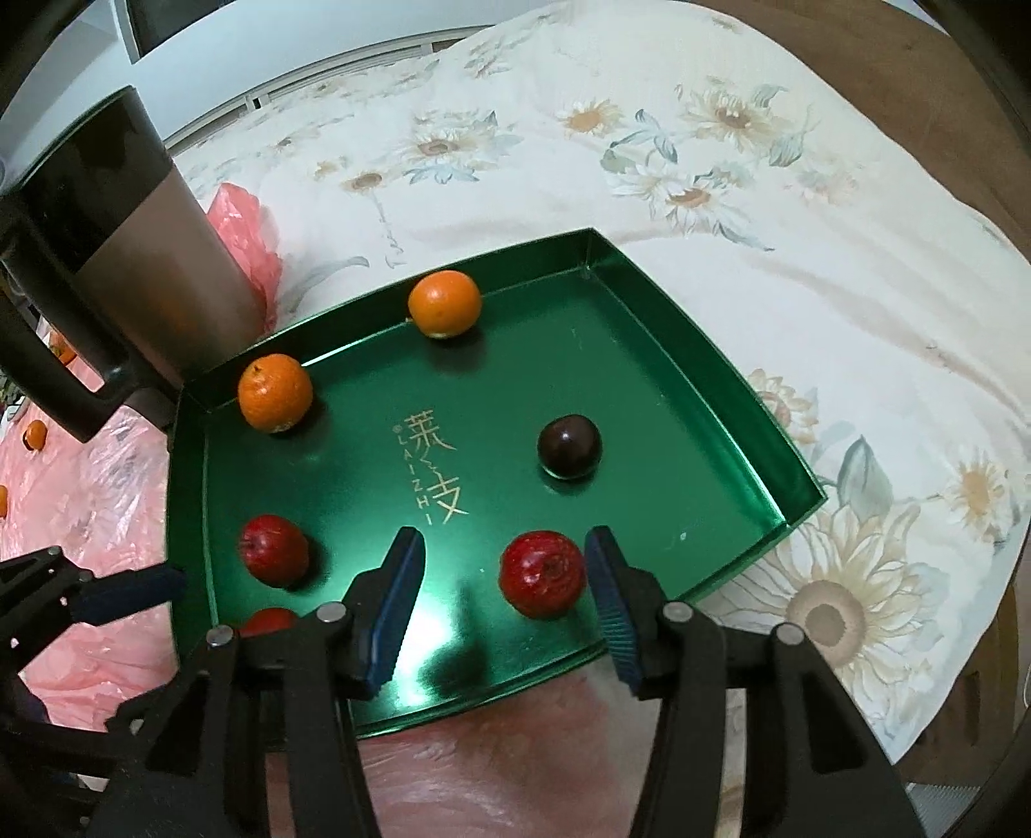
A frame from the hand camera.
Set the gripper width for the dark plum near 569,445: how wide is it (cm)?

2.8 cm

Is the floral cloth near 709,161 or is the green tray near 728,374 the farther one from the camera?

the floral cloth

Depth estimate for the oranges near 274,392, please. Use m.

0.184 m

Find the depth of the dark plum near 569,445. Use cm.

16.6 cm

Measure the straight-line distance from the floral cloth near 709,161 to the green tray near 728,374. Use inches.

12.6 in

